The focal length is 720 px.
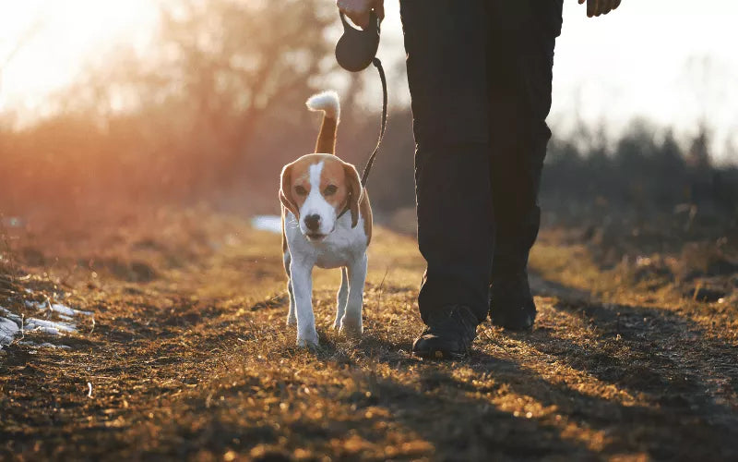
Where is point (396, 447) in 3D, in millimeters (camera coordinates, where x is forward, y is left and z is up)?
(1752, -66, -524)

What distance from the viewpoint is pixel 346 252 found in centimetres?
385

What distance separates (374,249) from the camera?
42.4ft

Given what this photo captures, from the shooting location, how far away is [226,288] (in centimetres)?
730

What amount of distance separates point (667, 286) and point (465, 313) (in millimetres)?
4006

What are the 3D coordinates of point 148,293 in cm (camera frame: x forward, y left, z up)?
(627, 191, -54)

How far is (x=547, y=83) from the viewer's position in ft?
11.7

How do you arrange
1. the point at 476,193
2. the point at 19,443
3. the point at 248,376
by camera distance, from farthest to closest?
the point at 476,193 → the point at 248,376 → the point at 19,443

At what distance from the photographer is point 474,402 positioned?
215 centimetres

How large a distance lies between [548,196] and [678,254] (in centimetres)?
1467

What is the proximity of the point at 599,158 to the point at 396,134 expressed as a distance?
10.4 metres

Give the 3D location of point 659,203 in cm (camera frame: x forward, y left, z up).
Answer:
(1714, -688, 65)

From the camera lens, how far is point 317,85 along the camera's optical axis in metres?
32.2

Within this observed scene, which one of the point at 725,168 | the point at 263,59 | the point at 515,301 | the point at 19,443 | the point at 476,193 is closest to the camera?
the point at 19,443

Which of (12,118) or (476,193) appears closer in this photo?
(476,193)

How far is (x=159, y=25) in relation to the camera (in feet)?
94.1

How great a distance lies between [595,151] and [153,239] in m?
16.8

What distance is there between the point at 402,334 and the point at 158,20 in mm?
28005

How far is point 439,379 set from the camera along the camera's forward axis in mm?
2459

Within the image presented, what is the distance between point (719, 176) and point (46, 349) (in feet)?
45.1

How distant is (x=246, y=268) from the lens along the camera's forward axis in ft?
32.2

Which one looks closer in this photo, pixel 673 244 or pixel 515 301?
pixel 515 301
